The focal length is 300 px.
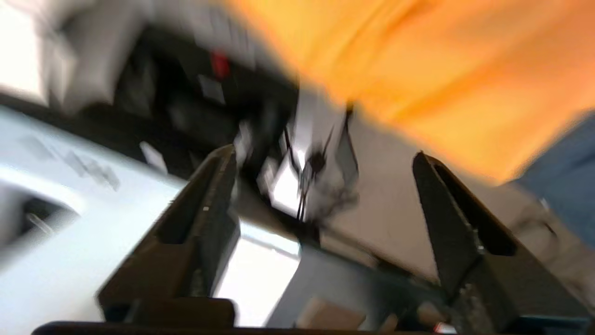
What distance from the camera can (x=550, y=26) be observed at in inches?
5.27

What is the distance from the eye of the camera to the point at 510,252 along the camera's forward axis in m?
0.077

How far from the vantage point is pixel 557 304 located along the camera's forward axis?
0.206 ft
